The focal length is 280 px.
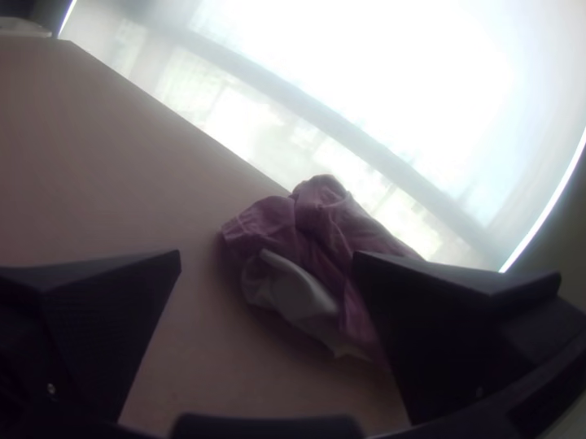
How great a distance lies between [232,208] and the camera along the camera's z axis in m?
0.39

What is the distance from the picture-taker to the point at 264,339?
0.24m

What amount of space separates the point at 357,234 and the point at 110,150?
13.09 inches

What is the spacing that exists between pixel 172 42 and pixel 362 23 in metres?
0.56

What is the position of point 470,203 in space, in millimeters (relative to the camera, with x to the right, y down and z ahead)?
(468, -27, 626)

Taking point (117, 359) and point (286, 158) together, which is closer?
point (117, 359)

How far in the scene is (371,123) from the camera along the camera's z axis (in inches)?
25.06

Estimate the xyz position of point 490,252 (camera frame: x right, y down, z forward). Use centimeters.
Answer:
(55.9, 11.0, 64.5)

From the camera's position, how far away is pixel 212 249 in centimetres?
29.6

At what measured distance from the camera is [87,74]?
44.1cm

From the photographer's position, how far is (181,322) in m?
0.20

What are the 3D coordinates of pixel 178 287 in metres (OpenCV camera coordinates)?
(-0.099, 0.062, 0.228)

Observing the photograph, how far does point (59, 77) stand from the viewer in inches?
13.91

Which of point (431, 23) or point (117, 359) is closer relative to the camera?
point (117, 359)

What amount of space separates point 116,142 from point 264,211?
24.4 cm

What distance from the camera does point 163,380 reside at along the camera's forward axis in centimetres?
15.5

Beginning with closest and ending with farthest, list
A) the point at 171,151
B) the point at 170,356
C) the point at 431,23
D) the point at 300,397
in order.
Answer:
1. the point at 170,356
2. the point at 300,397
3. the point at 171,151
4. the point at 431,23

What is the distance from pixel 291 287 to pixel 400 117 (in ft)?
1.76

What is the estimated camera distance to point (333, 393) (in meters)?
0.23

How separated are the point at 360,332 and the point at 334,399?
0.07 meters

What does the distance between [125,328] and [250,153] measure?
694 millimetres

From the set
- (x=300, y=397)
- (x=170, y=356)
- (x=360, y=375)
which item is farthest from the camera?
(x=360, y=375)

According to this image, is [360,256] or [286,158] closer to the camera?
[360,256]
